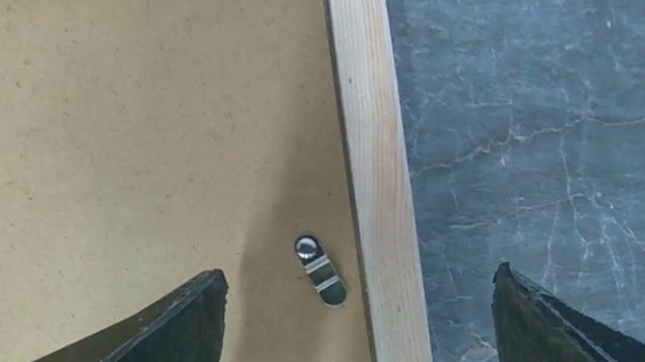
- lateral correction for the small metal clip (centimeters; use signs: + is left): 1.1
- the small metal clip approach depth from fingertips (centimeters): 1.5
